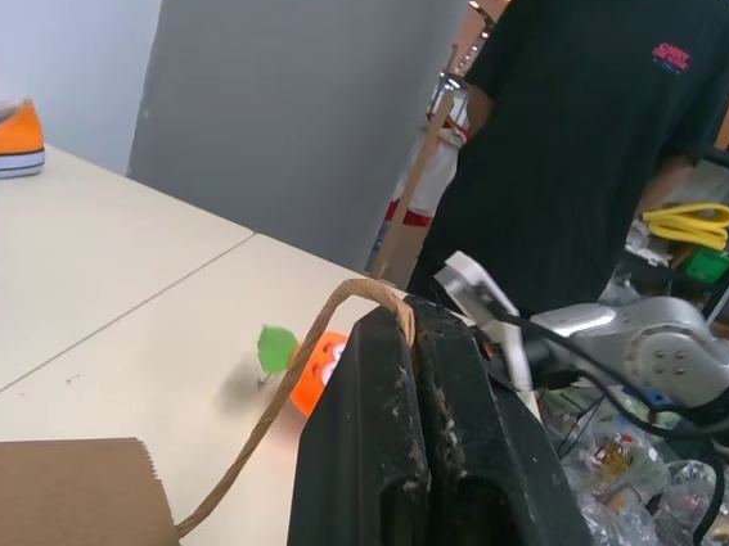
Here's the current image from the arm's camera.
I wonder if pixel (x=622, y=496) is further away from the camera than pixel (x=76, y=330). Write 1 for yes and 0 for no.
1
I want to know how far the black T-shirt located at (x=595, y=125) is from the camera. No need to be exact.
The camera is 0.87 m from the black T-shirt located at (x=595, y=125).
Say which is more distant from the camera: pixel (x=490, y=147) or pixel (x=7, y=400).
Pixel (x=490, y=147), by depth.
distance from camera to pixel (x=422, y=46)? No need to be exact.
0.96 m.
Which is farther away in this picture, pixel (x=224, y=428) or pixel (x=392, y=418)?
That would be pixel (x=224, y=428).
